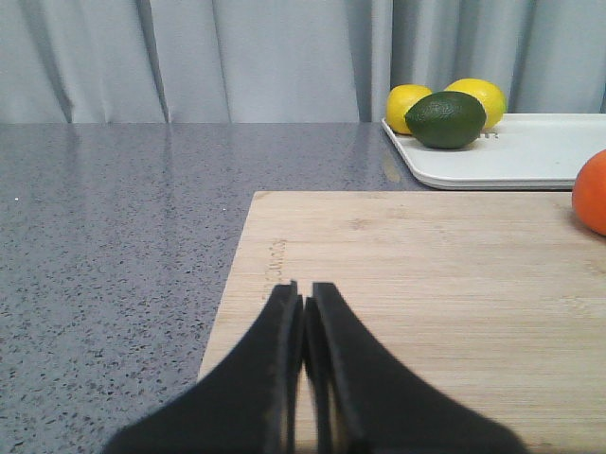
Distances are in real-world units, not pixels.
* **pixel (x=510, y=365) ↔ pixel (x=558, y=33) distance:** 60.7 centimeters.
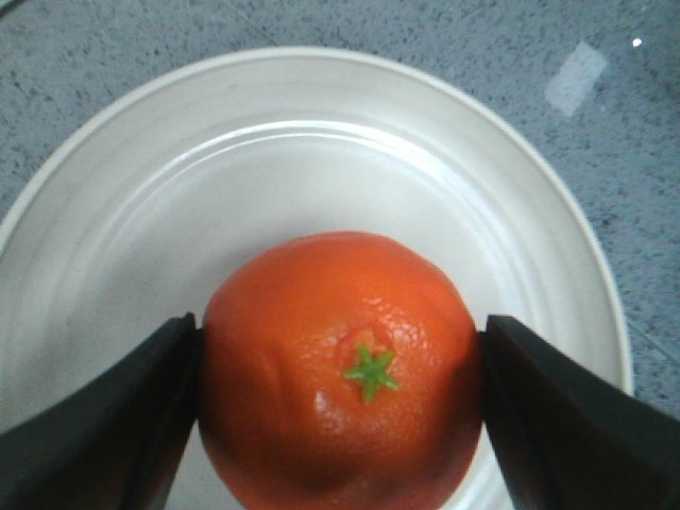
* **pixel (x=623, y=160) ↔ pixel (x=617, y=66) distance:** 4.5 centimeters.
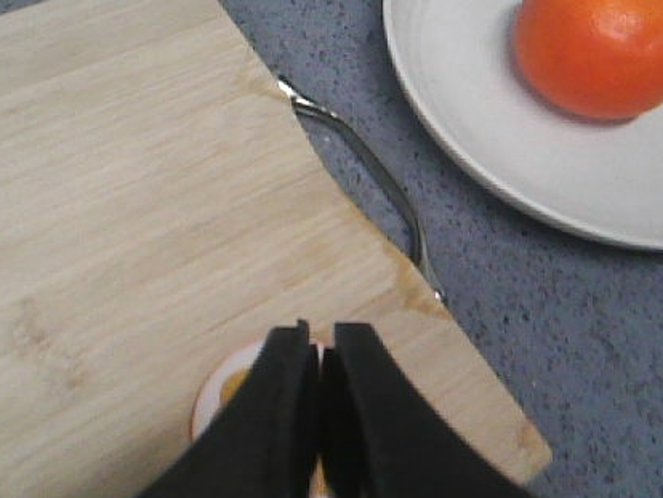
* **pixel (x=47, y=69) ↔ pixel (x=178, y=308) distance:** 10.4 centimeters.
